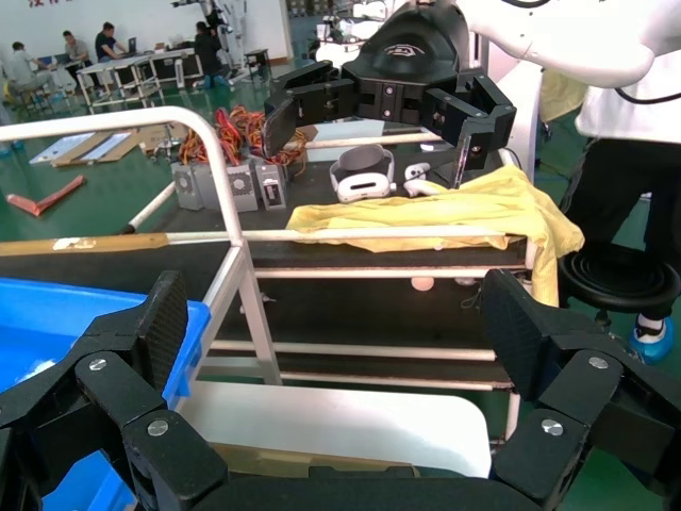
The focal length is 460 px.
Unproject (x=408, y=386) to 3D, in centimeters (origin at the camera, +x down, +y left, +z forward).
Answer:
(39.2, -19.9, 139.3)

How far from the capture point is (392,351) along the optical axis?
1377 mm

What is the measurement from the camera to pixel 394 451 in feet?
2.290

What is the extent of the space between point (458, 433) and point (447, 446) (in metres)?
0.031

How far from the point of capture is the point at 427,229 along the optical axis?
1.124 metres

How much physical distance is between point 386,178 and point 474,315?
1.716 ft

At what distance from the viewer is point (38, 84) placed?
19.988 ft

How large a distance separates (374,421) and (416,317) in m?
0.777

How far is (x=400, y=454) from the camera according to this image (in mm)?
692

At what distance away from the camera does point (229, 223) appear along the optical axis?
2.532 feet

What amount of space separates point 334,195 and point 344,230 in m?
0.322

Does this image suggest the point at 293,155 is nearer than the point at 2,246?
No

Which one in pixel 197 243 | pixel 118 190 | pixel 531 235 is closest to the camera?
pixel 197 243

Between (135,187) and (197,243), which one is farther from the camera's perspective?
(135,187)

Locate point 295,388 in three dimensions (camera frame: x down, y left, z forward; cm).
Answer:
(23.4, 8.1, 81.3)

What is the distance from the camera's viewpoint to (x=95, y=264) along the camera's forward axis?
2.448ft

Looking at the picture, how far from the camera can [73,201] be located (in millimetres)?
4030

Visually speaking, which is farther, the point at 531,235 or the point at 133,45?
the point at 133,45

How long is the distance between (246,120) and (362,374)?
0.867 metres

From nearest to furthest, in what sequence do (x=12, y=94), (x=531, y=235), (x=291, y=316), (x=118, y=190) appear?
(x=531, y=235) → (x=291, y=316) → (x=118, y=190) → (x=12, y=94)

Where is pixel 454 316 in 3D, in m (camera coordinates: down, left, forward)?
(0.195, -0.361, 1.500)

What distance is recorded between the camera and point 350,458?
68.0 cm

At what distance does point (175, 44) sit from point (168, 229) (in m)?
6.060
